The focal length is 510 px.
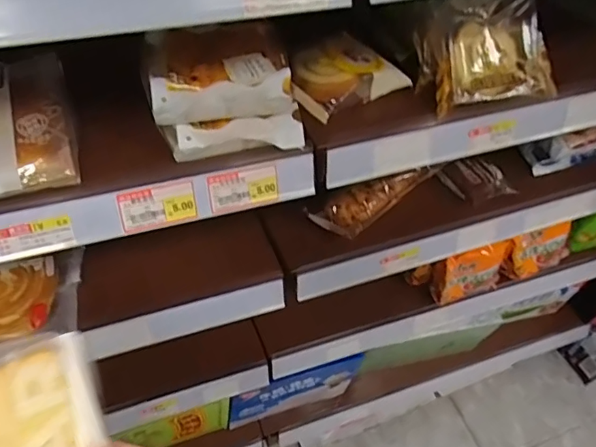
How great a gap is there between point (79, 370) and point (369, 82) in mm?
422

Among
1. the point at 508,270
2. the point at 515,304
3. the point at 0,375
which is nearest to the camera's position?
the point at 0,375

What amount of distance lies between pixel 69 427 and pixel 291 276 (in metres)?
0.468

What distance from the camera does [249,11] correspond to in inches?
13.49

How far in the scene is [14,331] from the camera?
1.835 ft

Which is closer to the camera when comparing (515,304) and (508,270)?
(508,270)

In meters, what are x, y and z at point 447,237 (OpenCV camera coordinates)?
(0.214, 0.020, 0.761)

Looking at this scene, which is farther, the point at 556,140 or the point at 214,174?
the point at 556,140

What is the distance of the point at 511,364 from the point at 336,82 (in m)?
1.209

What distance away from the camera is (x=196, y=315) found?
66.4cm

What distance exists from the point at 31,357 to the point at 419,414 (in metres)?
1.300

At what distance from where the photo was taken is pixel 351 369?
44.02 inches

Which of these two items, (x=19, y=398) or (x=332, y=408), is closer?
(x=19, y=398)

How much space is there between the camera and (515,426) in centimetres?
148.2

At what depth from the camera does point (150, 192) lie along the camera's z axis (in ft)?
1.503

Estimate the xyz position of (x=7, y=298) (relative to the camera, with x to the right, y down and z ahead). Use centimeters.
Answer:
(-34.0, 8.7, 57.8)

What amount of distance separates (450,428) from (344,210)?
3.060 feet

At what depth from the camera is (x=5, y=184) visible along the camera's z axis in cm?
39.1

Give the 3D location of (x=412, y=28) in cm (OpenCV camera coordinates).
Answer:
(12.6, -21.6, 57.9)

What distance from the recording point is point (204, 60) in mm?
451

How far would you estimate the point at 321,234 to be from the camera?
769mm

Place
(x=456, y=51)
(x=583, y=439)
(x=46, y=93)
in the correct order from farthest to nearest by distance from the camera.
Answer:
(x=583, y=439), (x=456, y=51), (x=46, y=93)

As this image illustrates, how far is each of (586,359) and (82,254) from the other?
1.448 meters
